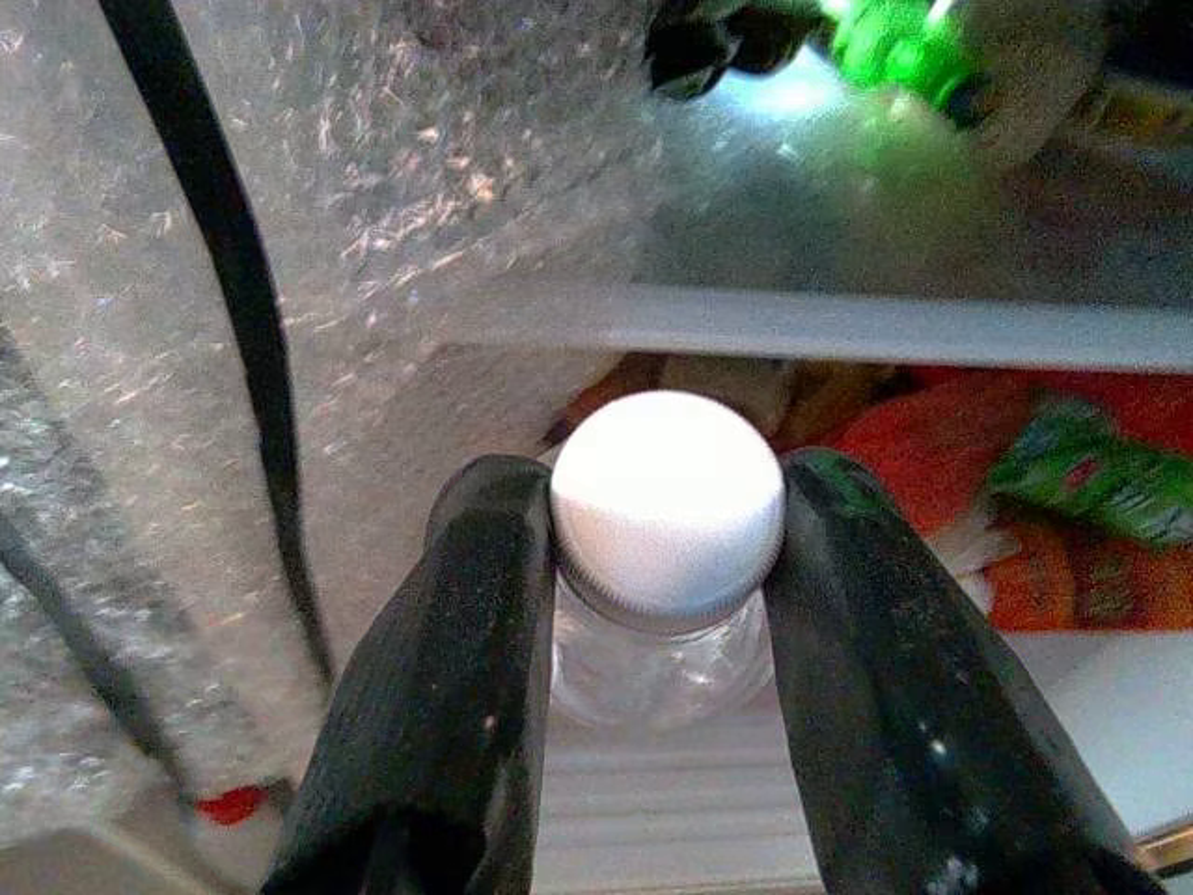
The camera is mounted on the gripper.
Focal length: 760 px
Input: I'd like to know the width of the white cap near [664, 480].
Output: 0.027 m
